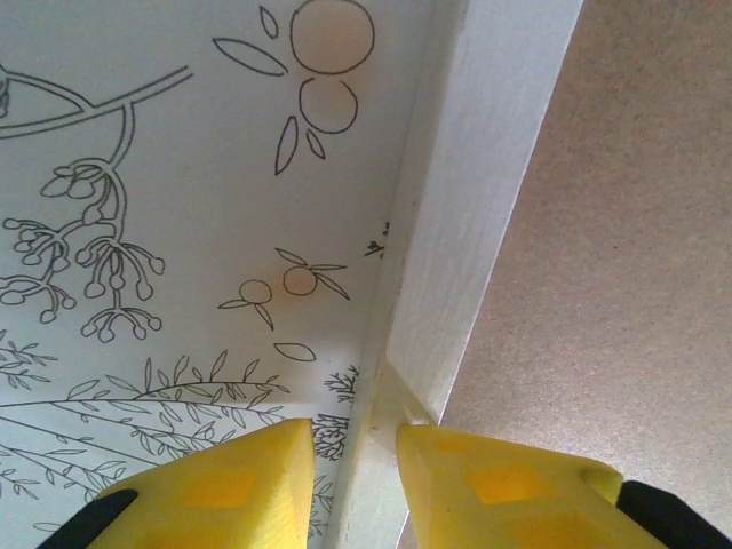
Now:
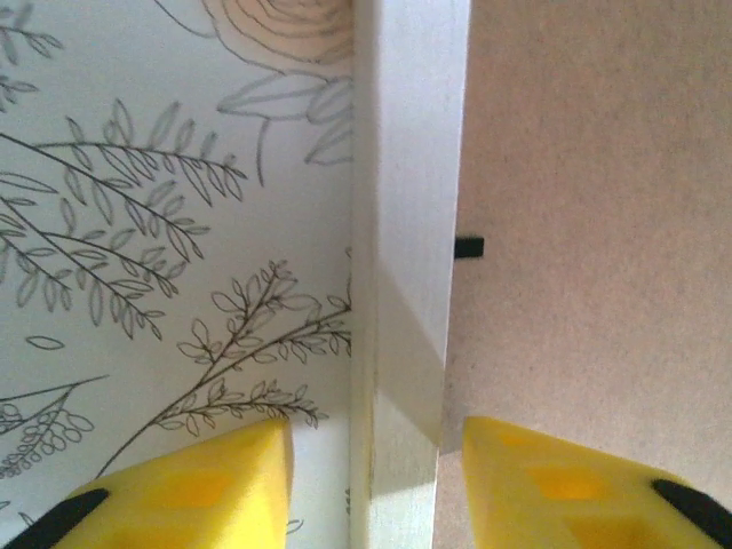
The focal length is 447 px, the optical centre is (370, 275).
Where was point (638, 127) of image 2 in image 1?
out of view
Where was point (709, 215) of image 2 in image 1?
out of view
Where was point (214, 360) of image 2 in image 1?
moved
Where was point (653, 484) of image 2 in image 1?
on the gripper
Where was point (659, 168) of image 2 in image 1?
out of view
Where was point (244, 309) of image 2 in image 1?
moved
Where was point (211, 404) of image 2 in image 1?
moved
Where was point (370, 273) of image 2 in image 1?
moved
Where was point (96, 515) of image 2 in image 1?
on the gripper
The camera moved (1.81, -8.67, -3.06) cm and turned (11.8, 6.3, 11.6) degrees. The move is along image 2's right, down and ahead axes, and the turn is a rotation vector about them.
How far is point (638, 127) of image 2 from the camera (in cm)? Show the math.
In image 1: out of view, so can't triangulate
Estimated depth ≈ 9.7 cm
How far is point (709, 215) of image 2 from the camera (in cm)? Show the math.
In image 1: out of view, so can't triangulate
Estimated depth ≈ 10.9 cm
